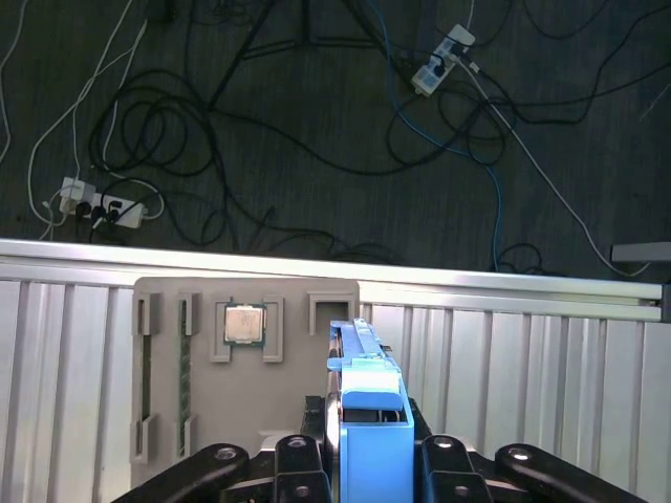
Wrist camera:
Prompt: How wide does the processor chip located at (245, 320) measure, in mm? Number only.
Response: 34

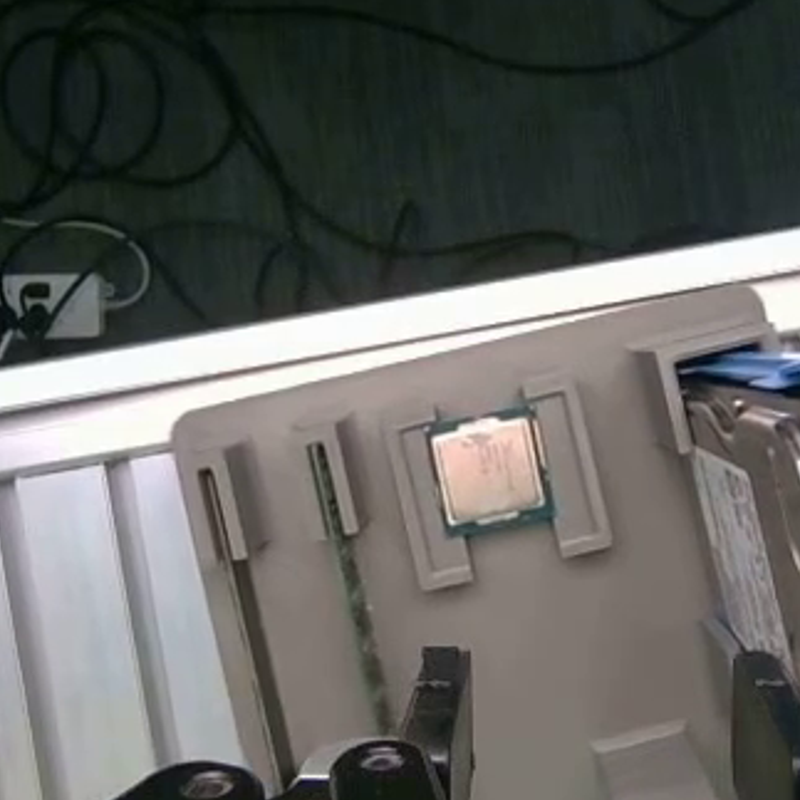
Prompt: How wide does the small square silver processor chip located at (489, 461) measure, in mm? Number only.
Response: 35

